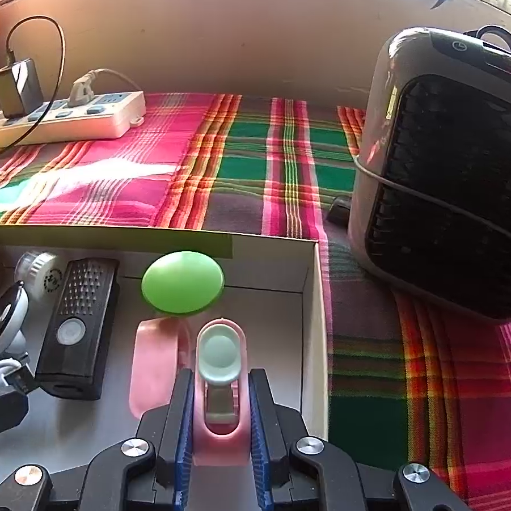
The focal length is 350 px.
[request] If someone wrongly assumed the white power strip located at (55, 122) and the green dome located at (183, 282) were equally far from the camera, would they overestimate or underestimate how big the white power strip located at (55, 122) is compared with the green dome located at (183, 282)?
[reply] underestimate
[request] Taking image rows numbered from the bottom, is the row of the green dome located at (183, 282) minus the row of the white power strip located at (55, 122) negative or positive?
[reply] negative
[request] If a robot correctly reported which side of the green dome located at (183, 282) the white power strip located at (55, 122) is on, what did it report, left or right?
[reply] left
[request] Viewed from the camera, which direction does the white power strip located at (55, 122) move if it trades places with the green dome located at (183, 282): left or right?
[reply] right
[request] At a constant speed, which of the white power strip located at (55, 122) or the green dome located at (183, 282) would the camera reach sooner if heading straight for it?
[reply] the green dome
